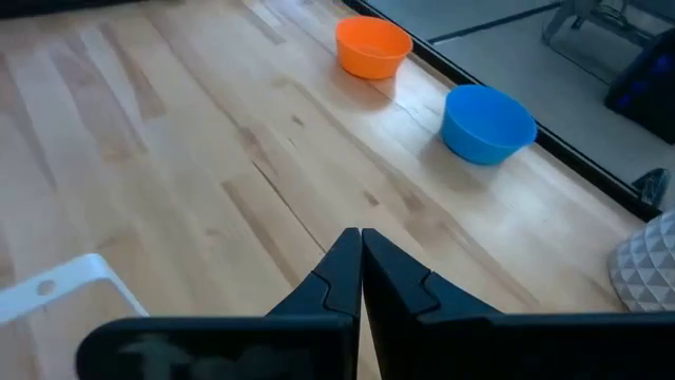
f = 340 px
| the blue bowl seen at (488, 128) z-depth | 47.4 cm. |
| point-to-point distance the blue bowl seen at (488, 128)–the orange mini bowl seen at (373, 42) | 23.3 cm. |
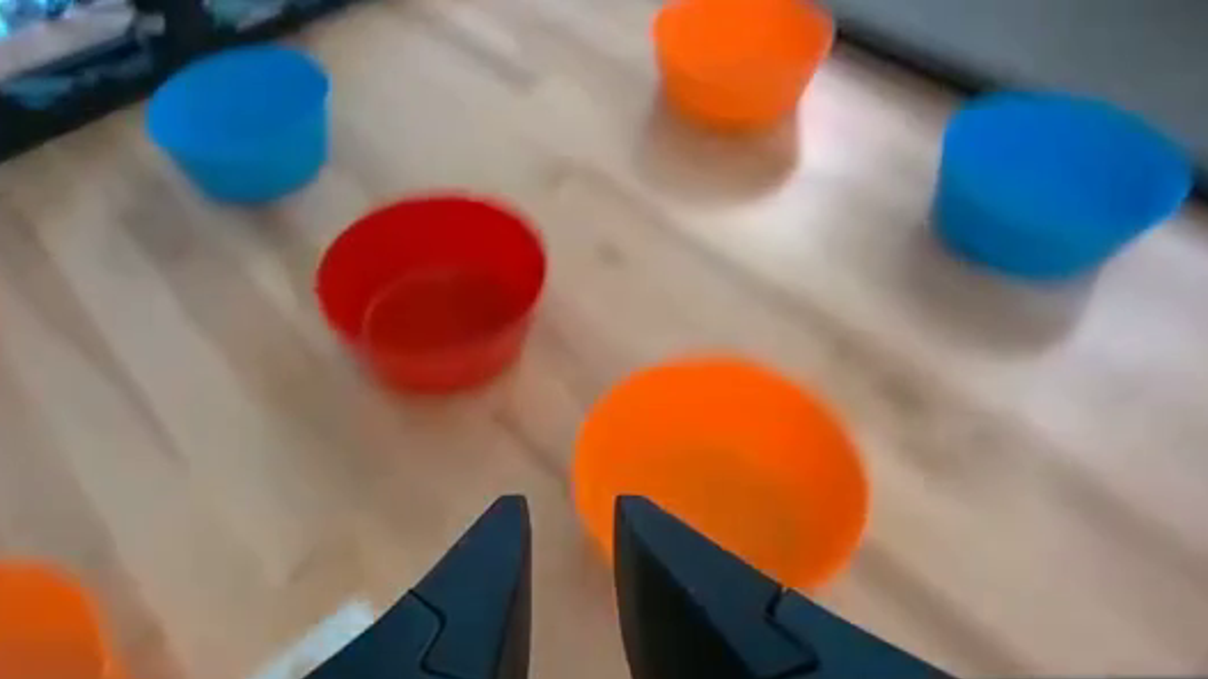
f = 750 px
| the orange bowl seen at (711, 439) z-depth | 35.8 cm. |
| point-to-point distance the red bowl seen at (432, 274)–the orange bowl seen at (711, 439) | 18.9 cm. |
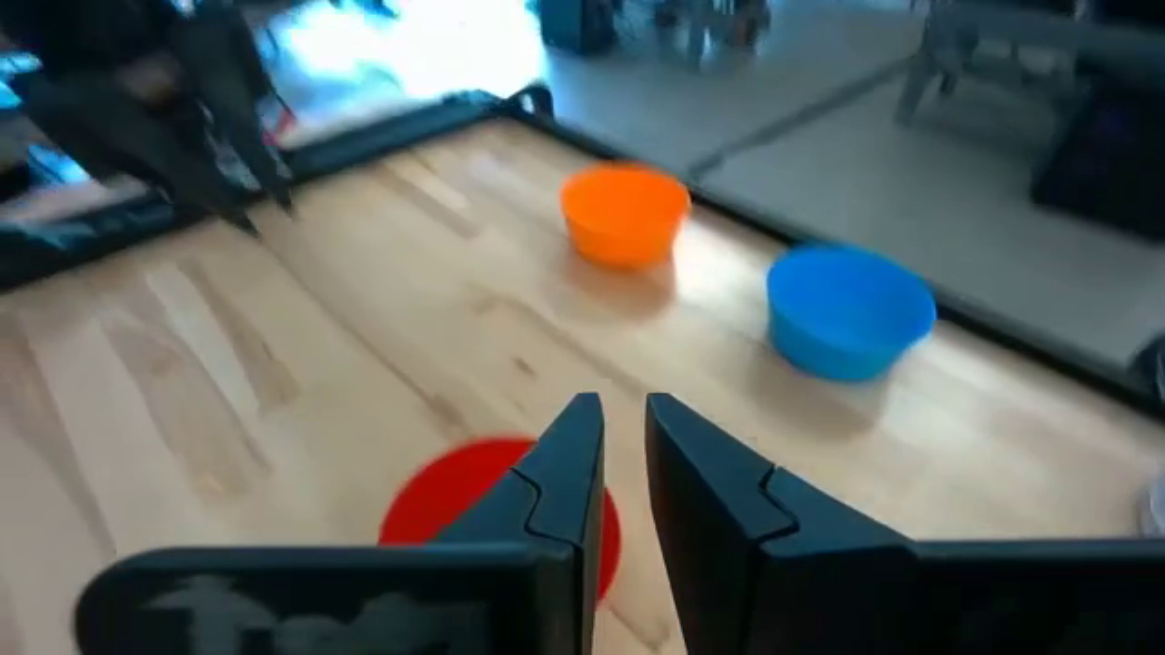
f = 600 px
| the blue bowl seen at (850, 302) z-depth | 47.7 cm. |
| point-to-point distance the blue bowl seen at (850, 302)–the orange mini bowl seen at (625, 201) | 23.0 cm. |
